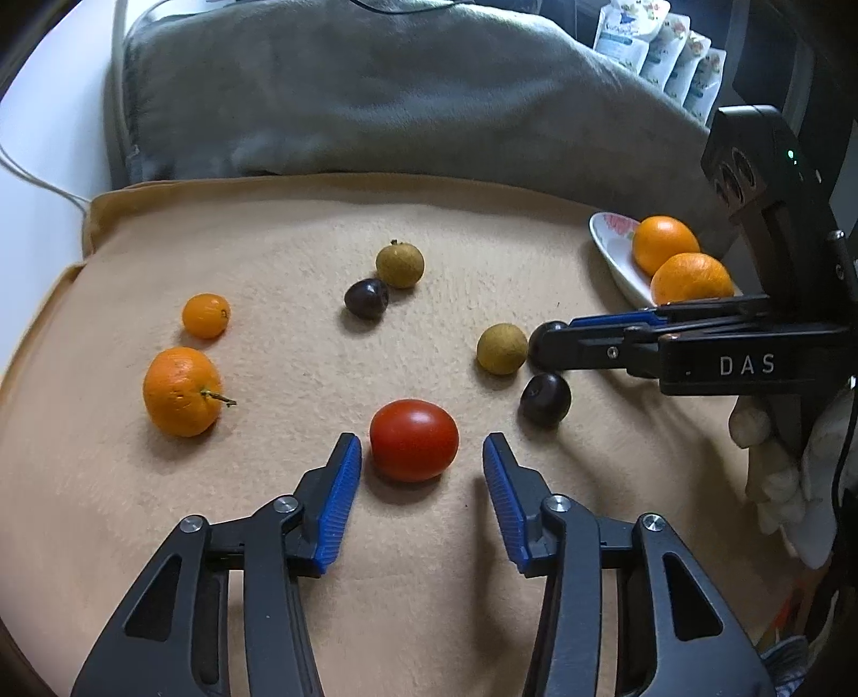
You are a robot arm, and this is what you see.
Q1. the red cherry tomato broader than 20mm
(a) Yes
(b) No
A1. (a) Yes

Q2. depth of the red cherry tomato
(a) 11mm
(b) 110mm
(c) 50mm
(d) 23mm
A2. (b) 110mm

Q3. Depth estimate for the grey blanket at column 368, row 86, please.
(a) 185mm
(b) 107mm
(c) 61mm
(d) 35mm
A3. (a) 185mm

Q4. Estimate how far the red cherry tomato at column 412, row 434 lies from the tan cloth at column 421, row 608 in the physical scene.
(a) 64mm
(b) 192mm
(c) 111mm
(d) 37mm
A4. (a) 64mm

